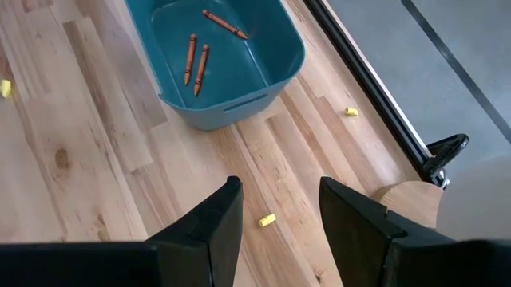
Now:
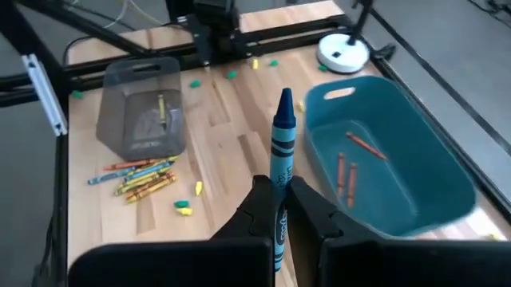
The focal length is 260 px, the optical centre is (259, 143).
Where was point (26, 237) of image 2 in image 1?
out of view
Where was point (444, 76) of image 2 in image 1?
out of view
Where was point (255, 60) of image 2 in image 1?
out of view
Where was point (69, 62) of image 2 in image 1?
out of view
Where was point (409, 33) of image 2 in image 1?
out of view
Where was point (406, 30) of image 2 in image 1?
out of view
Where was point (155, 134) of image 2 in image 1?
out of view
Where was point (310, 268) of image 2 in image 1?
on the gripper
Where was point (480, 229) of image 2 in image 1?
[336, 104]
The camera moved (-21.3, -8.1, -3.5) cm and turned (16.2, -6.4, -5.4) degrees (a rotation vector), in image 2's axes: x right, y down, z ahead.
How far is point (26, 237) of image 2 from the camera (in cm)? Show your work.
In image 1: out of view, so can't triangulate
Depth: about 41.5 cm
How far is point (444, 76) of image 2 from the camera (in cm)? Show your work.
In image 1: out of view, so can't triangulate
Depth: about 197.0 cm
